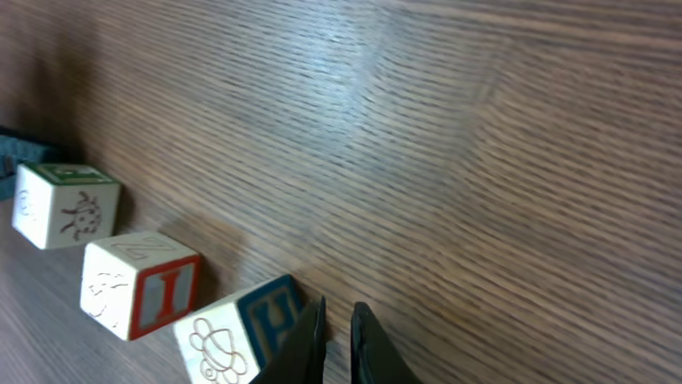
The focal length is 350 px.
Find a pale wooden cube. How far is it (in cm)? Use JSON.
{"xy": [141, 267], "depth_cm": 12.3}
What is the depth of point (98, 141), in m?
0.172
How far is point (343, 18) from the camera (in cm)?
11.2
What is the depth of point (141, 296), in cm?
12.5
